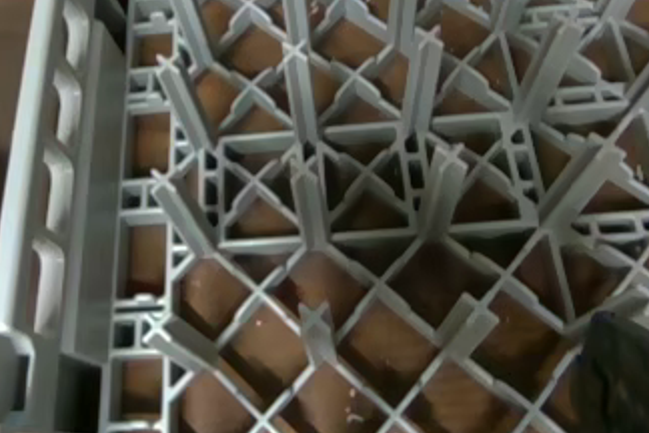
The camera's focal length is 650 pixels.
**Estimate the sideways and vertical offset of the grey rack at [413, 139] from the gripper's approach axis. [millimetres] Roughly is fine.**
83 right, then 65 down

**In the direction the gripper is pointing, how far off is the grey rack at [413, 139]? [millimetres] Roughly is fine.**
223

